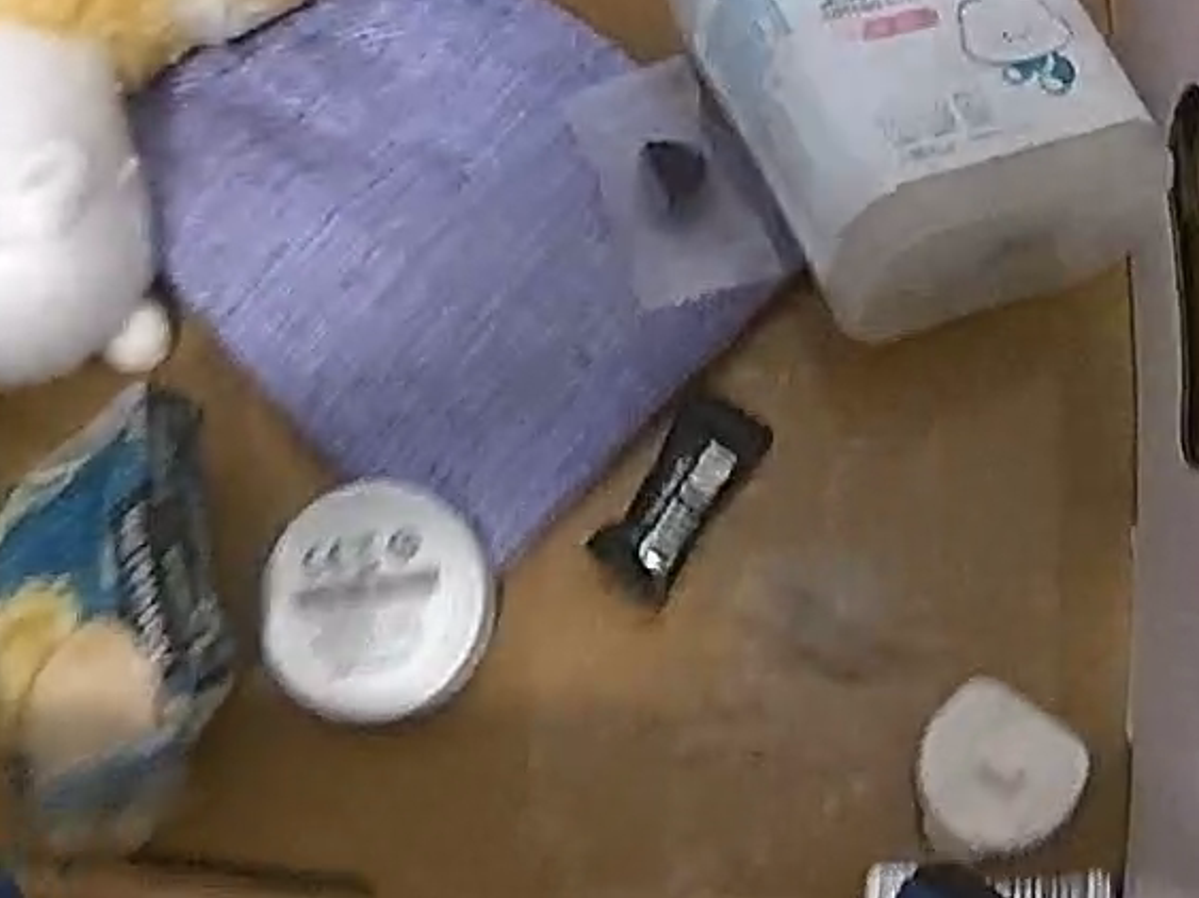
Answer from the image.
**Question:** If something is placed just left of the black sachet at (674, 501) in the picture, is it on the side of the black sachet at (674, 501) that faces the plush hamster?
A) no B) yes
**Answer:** B)

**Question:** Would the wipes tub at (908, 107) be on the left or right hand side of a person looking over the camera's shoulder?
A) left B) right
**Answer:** B)

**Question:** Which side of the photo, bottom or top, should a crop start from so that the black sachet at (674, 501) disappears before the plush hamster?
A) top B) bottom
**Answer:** B)

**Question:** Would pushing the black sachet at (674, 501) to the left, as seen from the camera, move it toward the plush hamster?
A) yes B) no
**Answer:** A)

